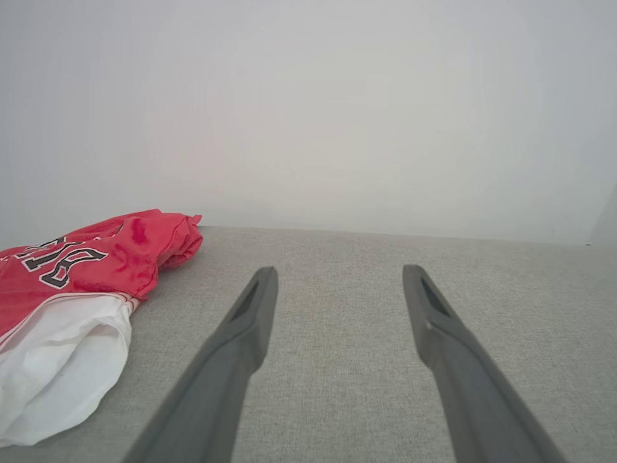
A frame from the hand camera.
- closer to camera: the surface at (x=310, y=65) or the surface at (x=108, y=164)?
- The surface at (x=310, y=65)
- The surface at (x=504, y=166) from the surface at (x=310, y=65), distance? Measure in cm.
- 41.2 cm
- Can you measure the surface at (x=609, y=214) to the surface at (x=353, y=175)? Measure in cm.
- 58.8 cm
